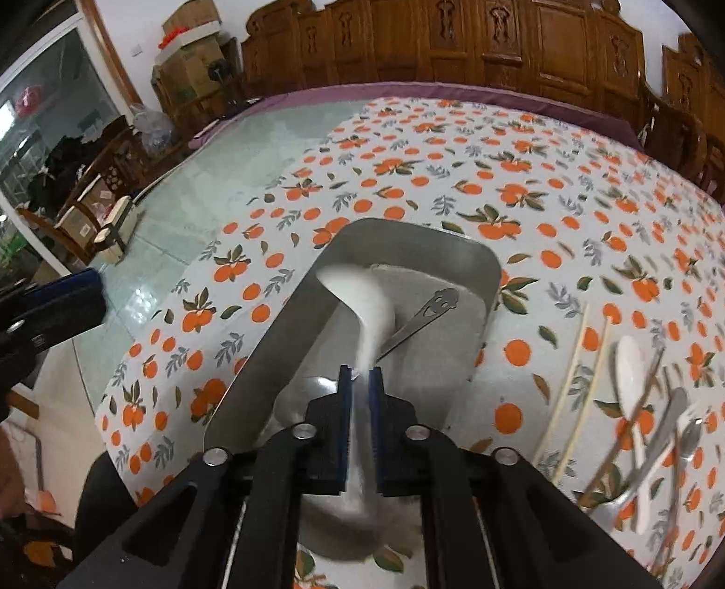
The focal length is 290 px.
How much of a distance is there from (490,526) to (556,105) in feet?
3.758

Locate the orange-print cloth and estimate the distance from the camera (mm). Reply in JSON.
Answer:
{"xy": [455, 178], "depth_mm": 312}

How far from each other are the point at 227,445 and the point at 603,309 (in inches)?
12.12

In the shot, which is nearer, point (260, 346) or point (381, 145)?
point (260, 346)

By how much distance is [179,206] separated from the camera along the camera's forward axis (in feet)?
1.556

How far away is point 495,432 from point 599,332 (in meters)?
0.122

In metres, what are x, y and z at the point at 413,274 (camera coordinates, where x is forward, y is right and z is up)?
(0.239, 0.043, 0.017)

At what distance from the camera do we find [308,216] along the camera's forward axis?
32.4cm

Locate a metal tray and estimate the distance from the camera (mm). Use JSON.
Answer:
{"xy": [269, 355], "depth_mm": 180}

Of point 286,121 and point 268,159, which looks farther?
point 286,121

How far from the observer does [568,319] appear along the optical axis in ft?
0.610

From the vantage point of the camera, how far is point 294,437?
73 millimetres

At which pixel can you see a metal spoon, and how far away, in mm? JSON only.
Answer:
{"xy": [437, 308], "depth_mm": 215}

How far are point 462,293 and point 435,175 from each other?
0.178 metres

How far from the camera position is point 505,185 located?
289mm

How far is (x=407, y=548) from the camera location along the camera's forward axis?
124 mm

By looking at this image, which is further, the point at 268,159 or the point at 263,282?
the point at 268,159

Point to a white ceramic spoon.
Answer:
(357, 294)

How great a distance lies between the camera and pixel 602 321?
17.5 centimetres

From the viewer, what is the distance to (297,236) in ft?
1.005

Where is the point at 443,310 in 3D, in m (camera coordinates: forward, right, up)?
(0.214, 0.062, -0.012)
